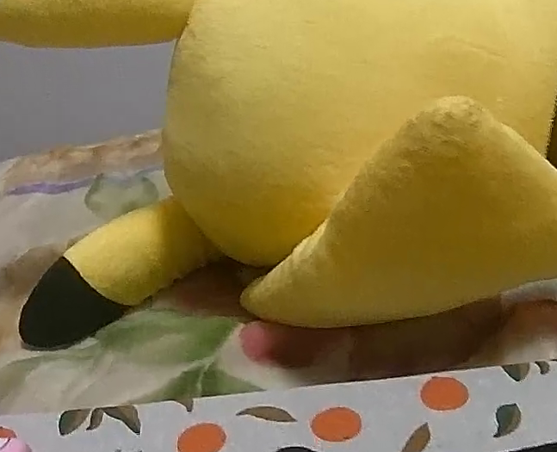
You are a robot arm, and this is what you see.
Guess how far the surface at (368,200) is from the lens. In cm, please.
25.6 cm
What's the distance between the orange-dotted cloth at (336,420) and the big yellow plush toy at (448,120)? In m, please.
0.130 m
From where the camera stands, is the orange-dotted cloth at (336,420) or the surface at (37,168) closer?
the orange-dotted cloth at (336,420)
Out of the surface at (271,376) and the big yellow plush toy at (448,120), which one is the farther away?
the surface at (271,376)
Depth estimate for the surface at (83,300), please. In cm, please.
37.7 cm
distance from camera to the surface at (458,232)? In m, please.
0.258 m
